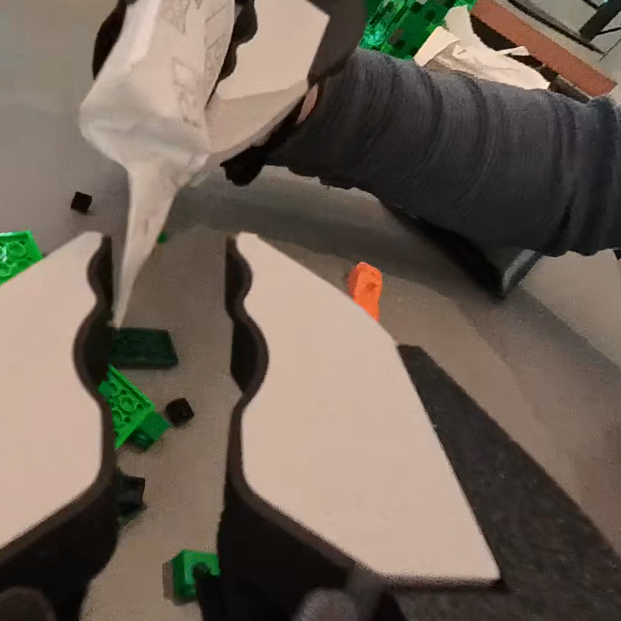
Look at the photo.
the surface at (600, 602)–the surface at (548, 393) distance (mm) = 357
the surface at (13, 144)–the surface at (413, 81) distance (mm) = 218
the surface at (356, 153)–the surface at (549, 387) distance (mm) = 192
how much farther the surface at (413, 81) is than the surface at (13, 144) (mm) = 85
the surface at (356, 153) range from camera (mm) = 342
